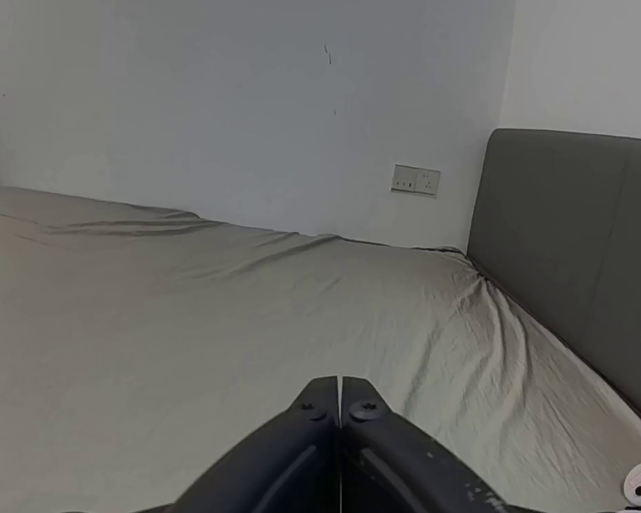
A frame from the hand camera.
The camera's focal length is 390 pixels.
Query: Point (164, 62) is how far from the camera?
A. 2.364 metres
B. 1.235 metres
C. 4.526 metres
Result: B
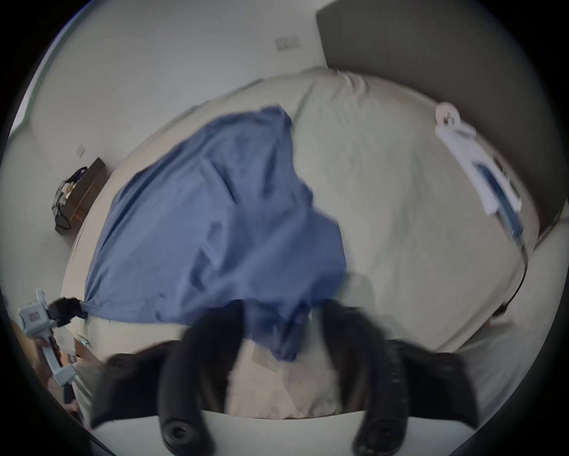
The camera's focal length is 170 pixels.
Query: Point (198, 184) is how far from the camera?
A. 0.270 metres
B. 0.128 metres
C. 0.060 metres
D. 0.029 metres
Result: A
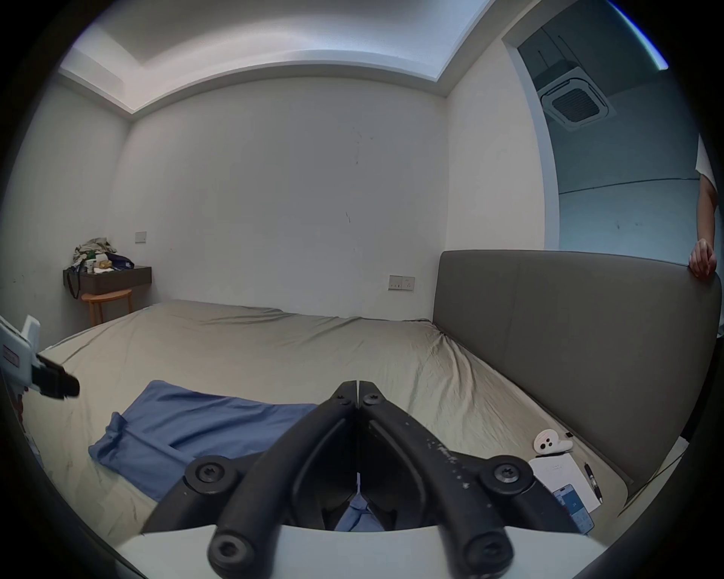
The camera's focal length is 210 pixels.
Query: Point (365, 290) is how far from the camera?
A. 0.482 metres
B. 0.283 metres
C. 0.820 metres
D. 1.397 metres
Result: D
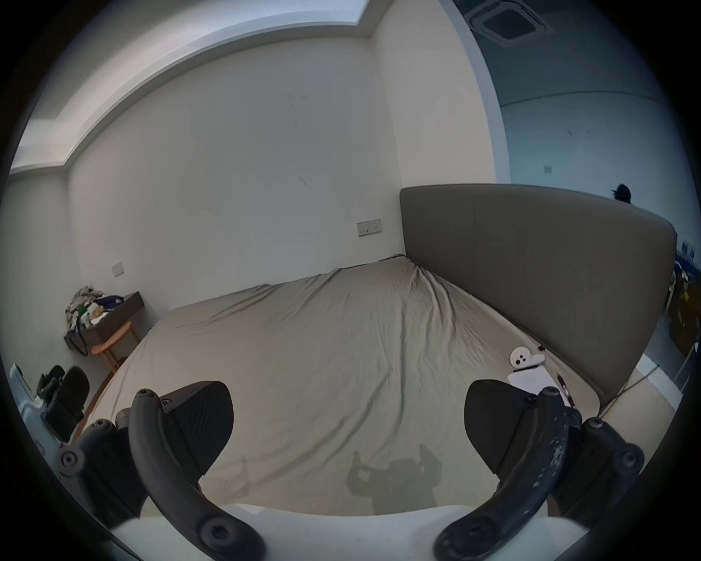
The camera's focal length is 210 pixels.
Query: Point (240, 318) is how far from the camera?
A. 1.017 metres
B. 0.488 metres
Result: A
